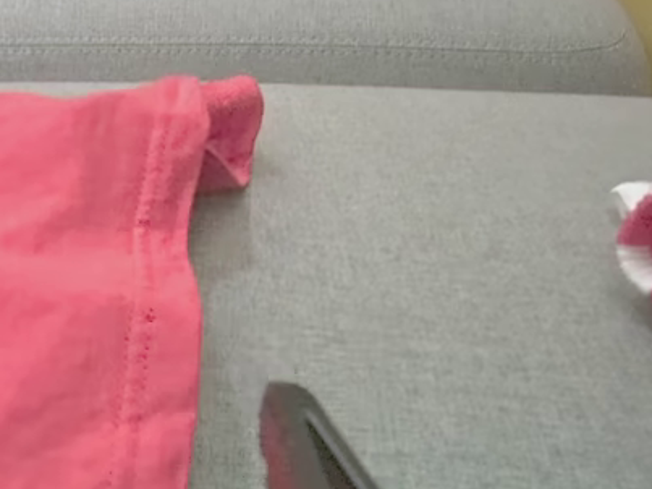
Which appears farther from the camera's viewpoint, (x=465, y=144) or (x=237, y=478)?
(x=465, y=144)

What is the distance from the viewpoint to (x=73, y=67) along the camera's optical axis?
0.524 m

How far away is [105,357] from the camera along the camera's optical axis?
17.1 centimetres

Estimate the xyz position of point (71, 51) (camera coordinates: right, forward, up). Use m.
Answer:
(-0.165, 0.522, 0.130)

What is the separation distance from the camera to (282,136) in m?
0.331

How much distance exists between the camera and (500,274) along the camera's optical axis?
0.865 feet

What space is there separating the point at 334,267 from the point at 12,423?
4.81 inches

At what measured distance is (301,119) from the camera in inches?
13.84

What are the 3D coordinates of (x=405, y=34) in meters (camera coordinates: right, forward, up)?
(0.045, 0.553, 0.130)

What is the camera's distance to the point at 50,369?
165 millimetres

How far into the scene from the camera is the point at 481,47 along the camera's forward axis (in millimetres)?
558

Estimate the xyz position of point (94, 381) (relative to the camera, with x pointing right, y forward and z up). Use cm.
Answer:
(-4.9, 16.7, -2.9)

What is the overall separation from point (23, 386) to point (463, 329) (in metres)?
0.127

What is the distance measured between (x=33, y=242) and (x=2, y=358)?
0.141 feet

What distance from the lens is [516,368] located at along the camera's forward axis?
22.8 cm

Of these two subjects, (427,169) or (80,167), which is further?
(427,169)

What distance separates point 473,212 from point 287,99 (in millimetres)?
116

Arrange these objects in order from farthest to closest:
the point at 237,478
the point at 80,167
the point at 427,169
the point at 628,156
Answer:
the point at 628,156
the point at 427,169
the point at 80,167
the point at 237,478

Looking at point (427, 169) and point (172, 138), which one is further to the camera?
point (427, 169)

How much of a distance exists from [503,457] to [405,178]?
131mm

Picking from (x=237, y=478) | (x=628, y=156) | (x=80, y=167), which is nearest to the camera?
(x=237, y=478)

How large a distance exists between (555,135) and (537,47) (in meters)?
0.215

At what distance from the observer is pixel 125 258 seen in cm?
20.8
